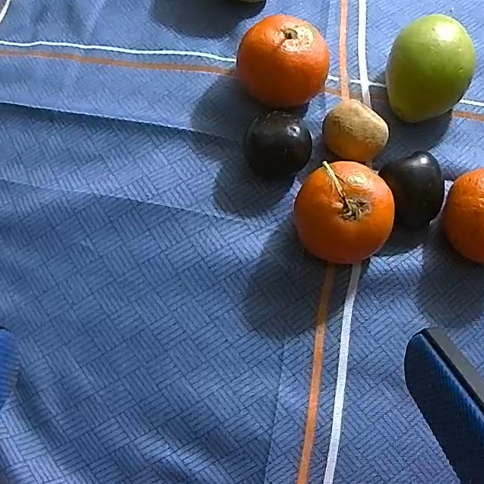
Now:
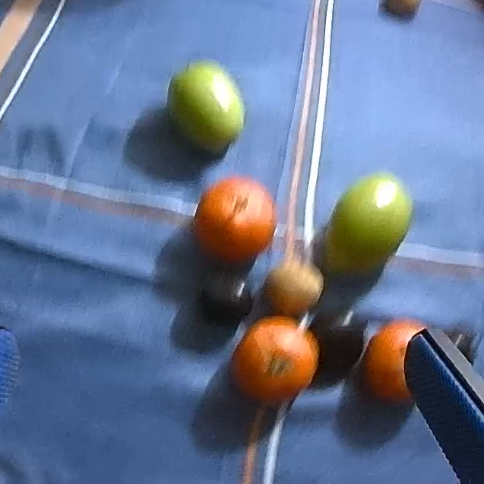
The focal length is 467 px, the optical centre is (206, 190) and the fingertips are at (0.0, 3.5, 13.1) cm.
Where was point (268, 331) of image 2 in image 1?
[334, 172]
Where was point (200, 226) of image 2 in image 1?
[244, 63]
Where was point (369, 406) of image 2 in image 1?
[458, 267]
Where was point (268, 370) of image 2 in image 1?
[339, 217]
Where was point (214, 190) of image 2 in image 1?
[257, 25]
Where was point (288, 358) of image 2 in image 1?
[362, 199]
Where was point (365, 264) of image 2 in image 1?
[431, 108]
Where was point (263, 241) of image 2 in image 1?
[316, 79]
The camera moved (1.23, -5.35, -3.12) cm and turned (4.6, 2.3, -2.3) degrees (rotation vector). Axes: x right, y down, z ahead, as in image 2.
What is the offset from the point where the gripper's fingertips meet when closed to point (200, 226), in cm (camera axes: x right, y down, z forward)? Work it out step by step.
In image 1: (244, 63)
Lens distortion: small
With the camera's turn undone = (244, 63) rotated by (-4.6, -2.3, 2.3) degrees = (229, 104)
Disparity in y = 104 - 226 = -122 px
Pixels from centre = 104 - 190 = -86 px
Depth = (focal length · move down - pixels from centre · move ahead) / disparity = (467 · (-5.35) - (-86) · (-3.12)) / (-122) = (-2498.45 - 268.32) / (-122) = -2766.77 / (-122) = 22.7 cm
Right of the camera = (x - centre x) · depth / focal length = (200 - 206) · 22.7 / 467 = -0.3 cm
Down from the camera = (y - centre y) · depth / focal length = (226 - 190) · 22.7 / 467 = 1.7 cm
From the fingertips = (right, down, depth) - fingertips = (-0.3, 1.7, 22.7) - (0.0, 3.5, 13.1) = (-0.3, -1.8, 9.6) cm
Would the fingertips close on that exact spot? no
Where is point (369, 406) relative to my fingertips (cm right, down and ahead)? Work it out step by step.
In image 1: (458, 267)
Lens distortion: too large to triangulate
Depth by eye ≈ 19.8 cm
Right of the camera ≈ 7.8 cm
Down from the camera ≈ 10.4 cm
From the fingertips = (right, down, depth) - fingertips = (7.8, 10.4, 19.8) - (0.0, 3.5, 13.1) = (7.8, 6.9, 6.7) cm
Would the fingertips close on that exact spot? no
